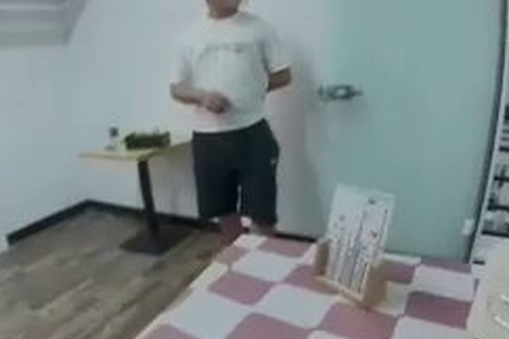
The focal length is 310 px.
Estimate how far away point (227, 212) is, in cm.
161.5
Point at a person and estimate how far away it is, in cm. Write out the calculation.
Position in the image: (227, 76)
Opposite edges: (170, 88), (264, 98)
Size in pixels = sqrt((264 - 170)^2 + (98 - 88)^2) = 95 px
Physical size: about 43.2 cm
Depth = focal length * physical size / size in pixels = 310 * 43.2 / 95 = 141.0 cm
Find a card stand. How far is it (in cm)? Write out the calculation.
Position in the image: (352, 237)
Opposite edges: (347, 298), (359, 190)
Size in pixels = sqrt((359 - 347)^2 + (298 - 190)^2) = 109 px
Physical size: about 15.2 cm
Depth = focal length * physical size / size in pixels = 310 * 15.2 / 109 = 43.2 cm
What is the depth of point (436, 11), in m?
1.275
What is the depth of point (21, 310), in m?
1.364
